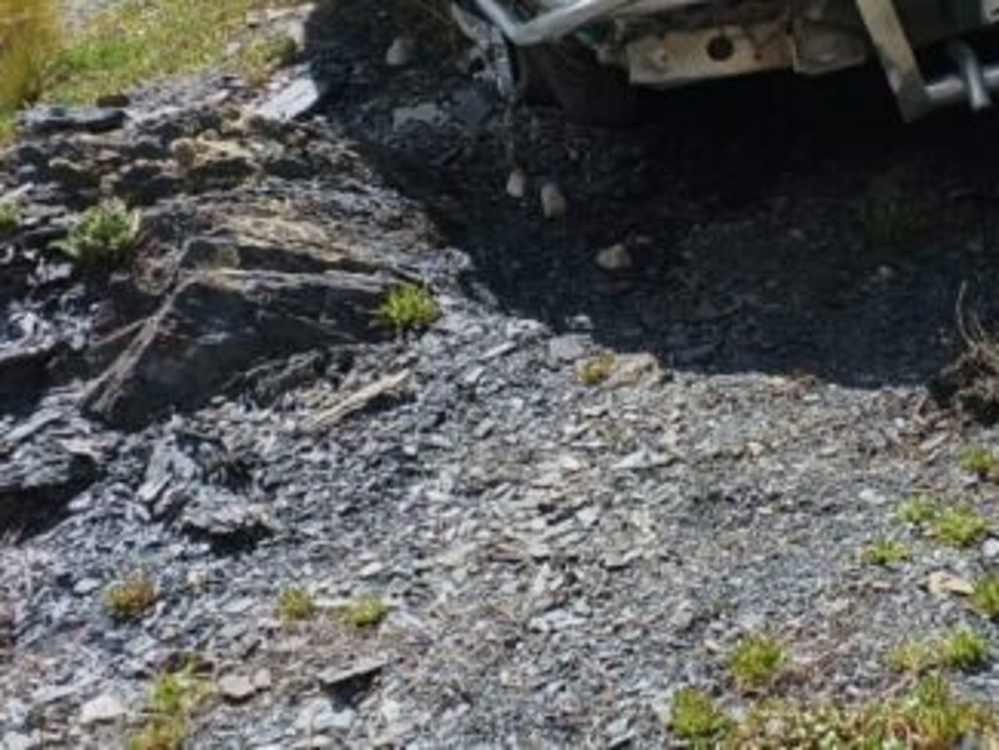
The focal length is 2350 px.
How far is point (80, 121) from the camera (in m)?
6.02
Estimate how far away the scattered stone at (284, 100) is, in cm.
670.7
